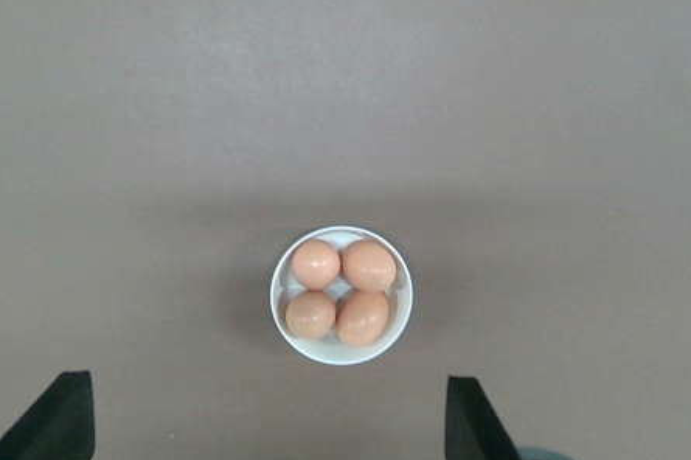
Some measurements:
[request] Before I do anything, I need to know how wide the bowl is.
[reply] 120 millimeters
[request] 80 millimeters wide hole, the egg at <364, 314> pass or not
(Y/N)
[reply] Y
